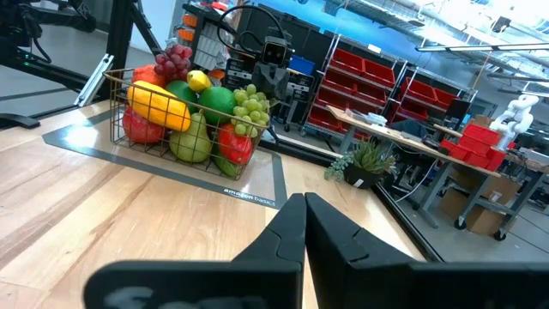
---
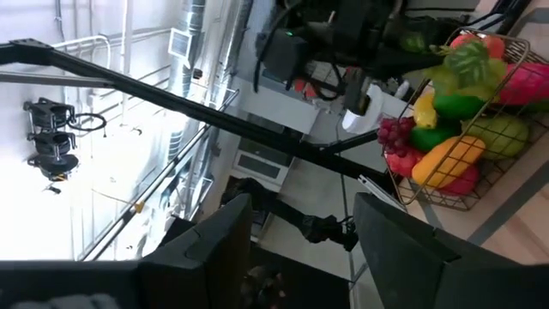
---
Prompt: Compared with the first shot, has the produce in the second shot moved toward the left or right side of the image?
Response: Right

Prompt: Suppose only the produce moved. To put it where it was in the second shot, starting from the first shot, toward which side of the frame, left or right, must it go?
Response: Right

